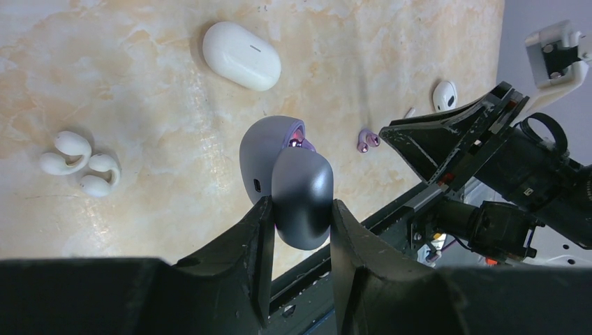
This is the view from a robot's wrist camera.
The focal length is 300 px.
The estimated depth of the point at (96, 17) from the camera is 0.18 m.
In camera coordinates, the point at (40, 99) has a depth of 0.17 m.
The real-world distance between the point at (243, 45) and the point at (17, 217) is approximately 0.18 m.
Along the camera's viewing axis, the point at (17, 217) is 0.18 m out.
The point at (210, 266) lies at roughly 0.07 m from the camera.
